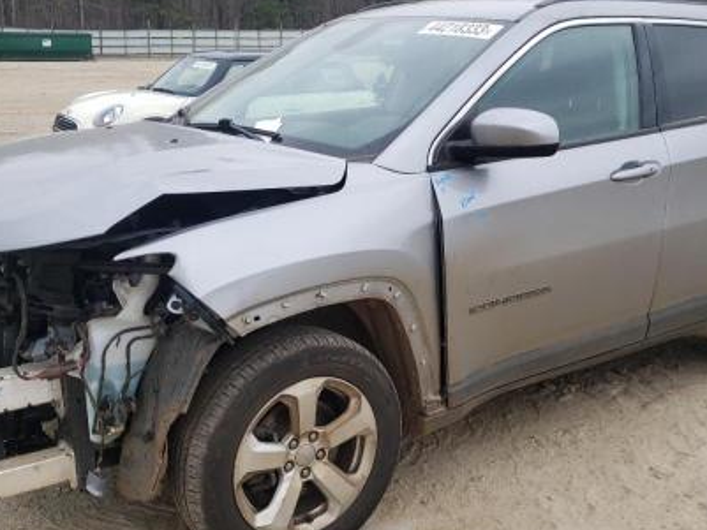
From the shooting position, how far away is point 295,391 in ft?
10.1

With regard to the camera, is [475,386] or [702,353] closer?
[475,386]

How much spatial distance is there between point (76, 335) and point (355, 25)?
2.07 metres

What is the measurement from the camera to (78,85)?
94.0 ft

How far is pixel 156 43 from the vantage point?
5081 centimetres

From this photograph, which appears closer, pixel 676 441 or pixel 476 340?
pixel 476 340

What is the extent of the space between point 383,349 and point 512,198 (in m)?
0.71

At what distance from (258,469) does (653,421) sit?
2160 millimetres

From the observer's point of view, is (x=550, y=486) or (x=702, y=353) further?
(x=702, y=353)

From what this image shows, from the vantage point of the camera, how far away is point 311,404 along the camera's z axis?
3.11 m

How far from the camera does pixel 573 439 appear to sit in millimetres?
4238

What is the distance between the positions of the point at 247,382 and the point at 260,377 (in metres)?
0.04

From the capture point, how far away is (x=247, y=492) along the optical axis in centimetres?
322

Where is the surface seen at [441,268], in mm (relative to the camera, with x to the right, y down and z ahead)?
(303, 13, 3330)

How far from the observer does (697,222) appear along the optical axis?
164 inches

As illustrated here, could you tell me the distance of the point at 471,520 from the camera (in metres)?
3.60

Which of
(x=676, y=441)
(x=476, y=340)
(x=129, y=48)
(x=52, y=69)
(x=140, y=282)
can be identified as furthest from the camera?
(x=129, y=48)

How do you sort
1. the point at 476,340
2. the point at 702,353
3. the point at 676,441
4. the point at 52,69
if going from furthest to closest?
the point at 52,69 > the point at 702,353 > the point at 676,441 > the point at 476,340

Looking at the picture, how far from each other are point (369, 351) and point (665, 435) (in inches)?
65.8

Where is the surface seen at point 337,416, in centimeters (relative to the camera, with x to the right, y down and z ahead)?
(-5, 52, 330)

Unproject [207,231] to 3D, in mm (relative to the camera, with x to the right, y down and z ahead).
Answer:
(-442, -100, 2937)

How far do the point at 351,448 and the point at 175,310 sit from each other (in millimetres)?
869

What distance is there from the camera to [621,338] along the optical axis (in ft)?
13.4
